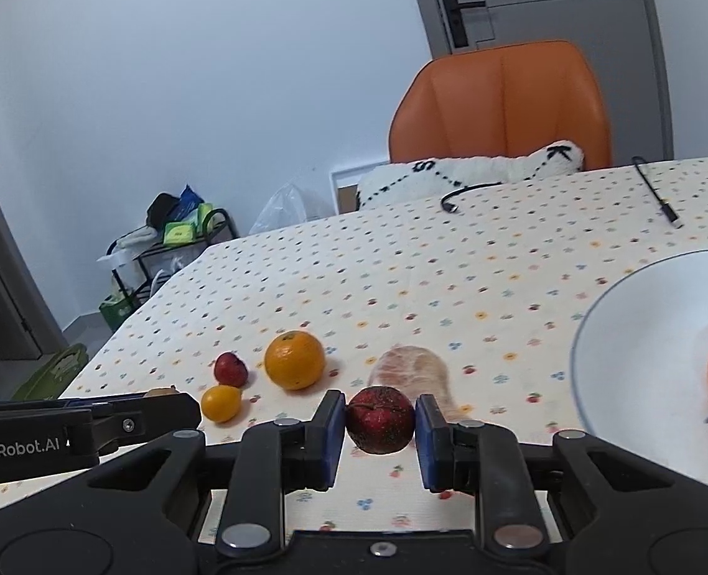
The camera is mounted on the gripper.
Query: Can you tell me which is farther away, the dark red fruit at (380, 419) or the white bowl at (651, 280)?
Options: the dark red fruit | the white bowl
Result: the white bowl
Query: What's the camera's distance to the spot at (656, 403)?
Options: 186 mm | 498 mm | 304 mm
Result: 186 mm
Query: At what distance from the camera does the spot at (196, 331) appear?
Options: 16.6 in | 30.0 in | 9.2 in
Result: 16.6 in
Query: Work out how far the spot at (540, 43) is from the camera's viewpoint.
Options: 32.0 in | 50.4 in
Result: 32.0 in
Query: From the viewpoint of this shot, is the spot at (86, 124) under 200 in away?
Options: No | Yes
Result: Yes
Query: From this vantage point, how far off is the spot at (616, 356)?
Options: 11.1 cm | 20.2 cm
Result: 20.2 cm
